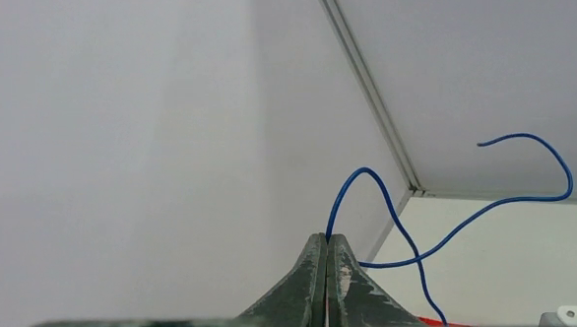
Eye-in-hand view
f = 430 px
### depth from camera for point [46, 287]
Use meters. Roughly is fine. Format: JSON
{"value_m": 0.59}

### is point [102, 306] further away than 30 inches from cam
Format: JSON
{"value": false}

